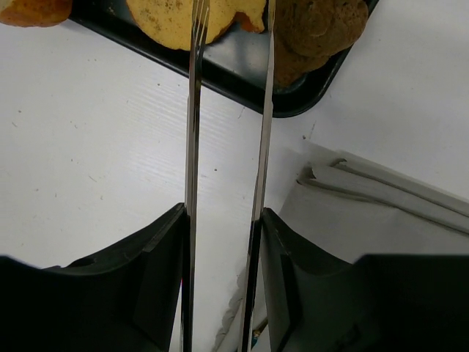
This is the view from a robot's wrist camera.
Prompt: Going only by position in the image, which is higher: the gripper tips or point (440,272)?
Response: the gripper tips

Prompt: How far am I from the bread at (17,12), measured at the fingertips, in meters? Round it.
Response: about 0.18 m

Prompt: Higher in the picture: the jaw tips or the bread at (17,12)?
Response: the bread at (17,12)

